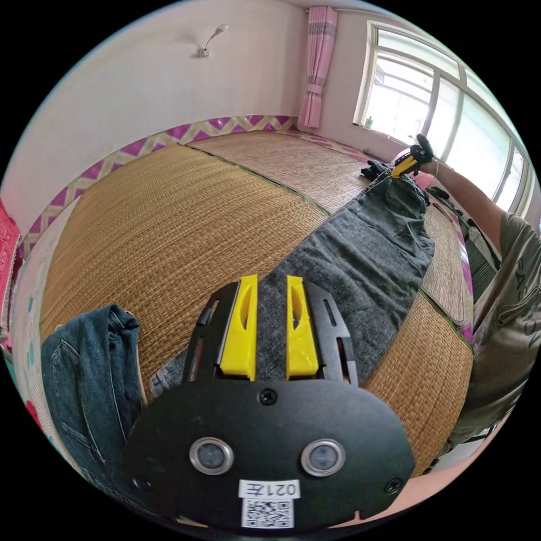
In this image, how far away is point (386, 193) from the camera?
23.66 inches

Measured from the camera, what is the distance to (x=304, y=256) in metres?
0.342

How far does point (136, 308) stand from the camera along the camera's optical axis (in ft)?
0.865

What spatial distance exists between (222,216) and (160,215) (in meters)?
0.232

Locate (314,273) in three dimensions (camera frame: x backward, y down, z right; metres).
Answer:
(-0.322, -0.004, 0.087)

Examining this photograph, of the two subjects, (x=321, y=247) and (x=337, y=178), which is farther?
(x=337, y=178)

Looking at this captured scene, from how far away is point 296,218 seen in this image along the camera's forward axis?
45.8 centimetres

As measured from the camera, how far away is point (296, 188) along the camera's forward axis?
587mm

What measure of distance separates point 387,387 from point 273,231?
1.472 ft

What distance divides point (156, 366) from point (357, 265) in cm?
46.8

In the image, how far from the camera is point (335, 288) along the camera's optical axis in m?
0.306

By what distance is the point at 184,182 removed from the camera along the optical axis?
575mm

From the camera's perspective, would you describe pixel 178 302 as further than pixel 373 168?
No

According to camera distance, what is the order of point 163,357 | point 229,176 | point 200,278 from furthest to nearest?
point 229,176, point 200,278, point 163,357

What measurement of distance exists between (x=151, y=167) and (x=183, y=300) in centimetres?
108.9

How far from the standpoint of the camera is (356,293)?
0.992 ft

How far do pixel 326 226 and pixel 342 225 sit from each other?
2.68 inches

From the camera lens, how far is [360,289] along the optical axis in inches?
12.15

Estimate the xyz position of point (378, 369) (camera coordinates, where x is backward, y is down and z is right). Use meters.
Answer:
(-0.232, 0.181, 0.205)

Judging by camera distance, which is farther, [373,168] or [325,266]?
[373,168]

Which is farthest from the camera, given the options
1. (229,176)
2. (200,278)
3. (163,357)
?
(229,176)

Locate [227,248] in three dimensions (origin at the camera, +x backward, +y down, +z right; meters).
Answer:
(-0.370, -0.064, -0.107)

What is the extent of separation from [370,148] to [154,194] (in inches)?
96.85
